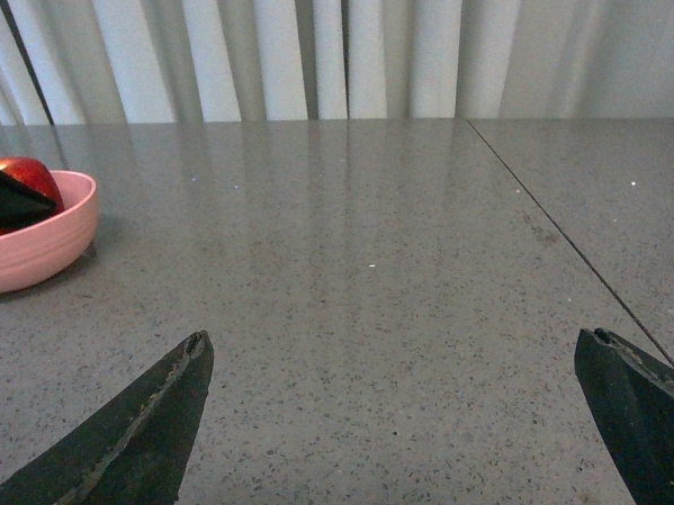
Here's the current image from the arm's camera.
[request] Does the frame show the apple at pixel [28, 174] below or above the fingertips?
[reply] above
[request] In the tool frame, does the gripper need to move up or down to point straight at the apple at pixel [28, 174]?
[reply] down
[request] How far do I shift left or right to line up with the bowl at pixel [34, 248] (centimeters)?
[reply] 21.4cm left
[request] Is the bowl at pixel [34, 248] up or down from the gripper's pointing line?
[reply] down
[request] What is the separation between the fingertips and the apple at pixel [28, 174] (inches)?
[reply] 13.7in
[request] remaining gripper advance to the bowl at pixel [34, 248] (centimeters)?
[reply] 17.6cm
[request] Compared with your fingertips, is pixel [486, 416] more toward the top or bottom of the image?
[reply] bottom
